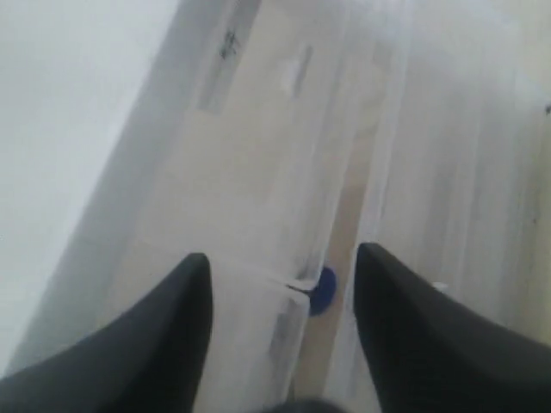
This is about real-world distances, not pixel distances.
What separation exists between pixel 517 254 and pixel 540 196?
37 millimetres

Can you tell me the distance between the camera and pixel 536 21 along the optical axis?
311 millimetres

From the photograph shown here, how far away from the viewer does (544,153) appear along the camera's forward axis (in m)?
0.264

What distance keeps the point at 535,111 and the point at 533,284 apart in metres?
0.115

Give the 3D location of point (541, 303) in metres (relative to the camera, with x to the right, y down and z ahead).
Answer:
(0.144, 0.062, 0.230)

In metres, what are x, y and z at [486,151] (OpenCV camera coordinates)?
(0.150, -0.026, 0.302)

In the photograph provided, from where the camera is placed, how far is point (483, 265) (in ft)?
0.876

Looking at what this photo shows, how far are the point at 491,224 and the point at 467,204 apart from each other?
0.081 ft

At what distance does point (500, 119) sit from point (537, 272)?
0.116 metres

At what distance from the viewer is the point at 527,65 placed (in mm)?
302

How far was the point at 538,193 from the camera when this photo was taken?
0.257 m

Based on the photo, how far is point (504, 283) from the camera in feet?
0.825

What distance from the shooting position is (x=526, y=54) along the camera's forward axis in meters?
0.307

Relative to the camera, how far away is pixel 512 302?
0.798 feet

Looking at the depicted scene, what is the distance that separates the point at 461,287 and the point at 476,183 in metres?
0.074

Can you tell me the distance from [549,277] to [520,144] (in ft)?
0.303

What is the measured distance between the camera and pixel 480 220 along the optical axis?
0.282 meters

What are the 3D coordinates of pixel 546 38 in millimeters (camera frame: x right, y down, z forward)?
(190, -104, 298)
